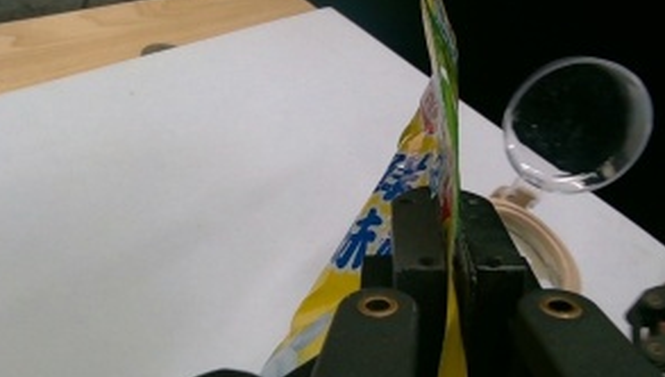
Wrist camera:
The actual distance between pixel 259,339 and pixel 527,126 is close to 8 inches.
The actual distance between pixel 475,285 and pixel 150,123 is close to 13 inches.
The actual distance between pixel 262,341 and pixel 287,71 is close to 11 inches.
